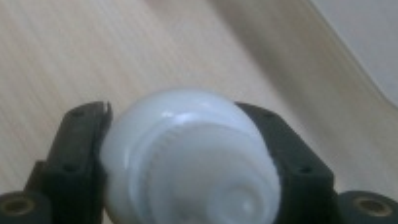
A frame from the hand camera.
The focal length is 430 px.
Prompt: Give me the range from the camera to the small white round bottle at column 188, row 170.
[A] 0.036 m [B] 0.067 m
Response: [B] 0.067 m

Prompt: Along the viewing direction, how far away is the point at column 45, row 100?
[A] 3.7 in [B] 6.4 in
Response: [B] 6.4 in

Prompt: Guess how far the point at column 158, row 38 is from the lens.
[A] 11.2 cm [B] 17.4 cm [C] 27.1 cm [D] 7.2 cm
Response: [B] 17.4 cm

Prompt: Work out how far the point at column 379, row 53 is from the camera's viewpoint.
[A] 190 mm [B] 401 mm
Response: [A] 190 mm

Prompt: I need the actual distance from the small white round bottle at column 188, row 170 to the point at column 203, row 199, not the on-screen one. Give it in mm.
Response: 5 mm

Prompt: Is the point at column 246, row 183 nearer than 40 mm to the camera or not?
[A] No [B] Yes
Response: [A] No

